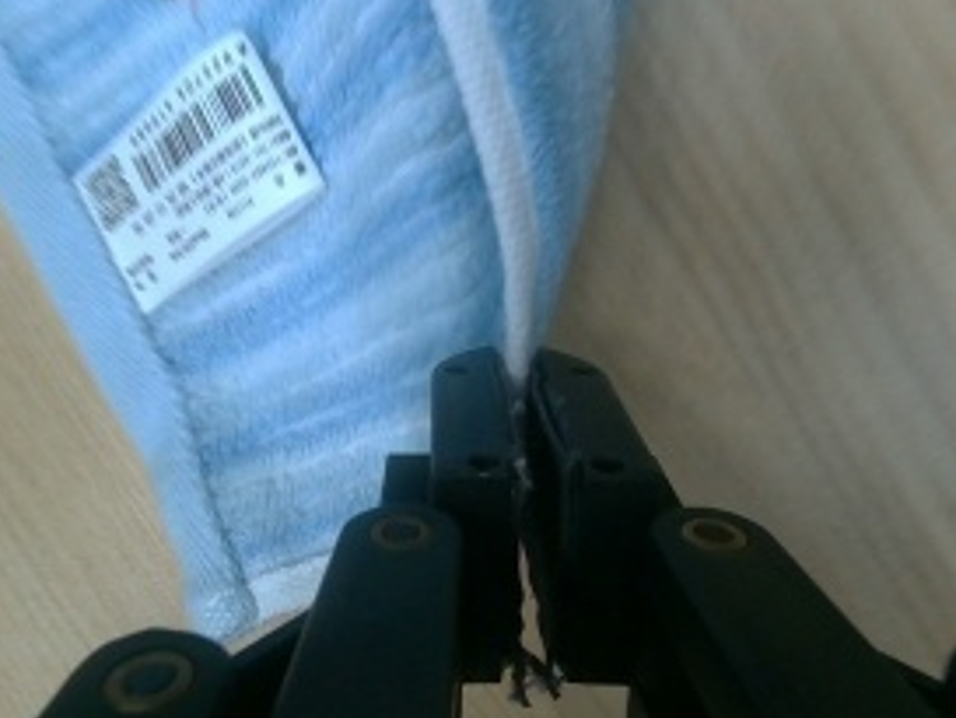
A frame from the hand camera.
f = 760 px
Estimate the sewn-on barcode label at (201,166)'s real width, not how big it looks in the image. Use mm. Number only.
30
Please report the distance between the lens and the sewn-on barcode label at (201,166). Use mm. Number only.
130
